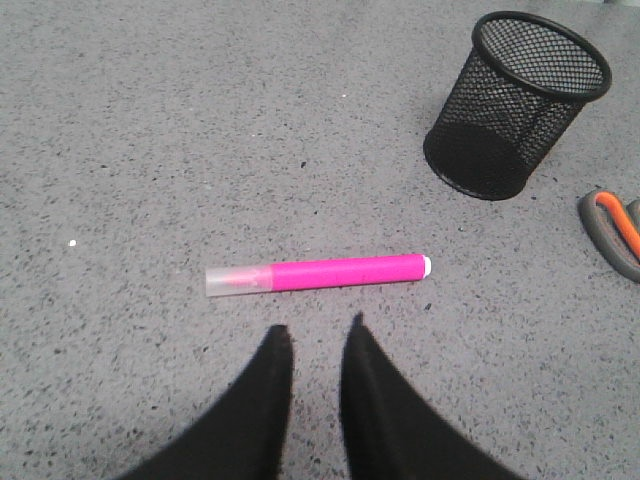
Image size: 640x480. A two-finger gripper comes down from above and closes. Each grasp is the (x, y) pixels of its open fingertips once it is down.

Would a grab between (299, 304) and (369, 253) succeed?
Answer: No

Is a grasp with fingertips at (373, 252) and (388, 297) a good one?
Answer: Yes

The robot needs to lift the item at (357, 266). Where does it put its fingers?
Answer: [[316, 253], [329, 306]]

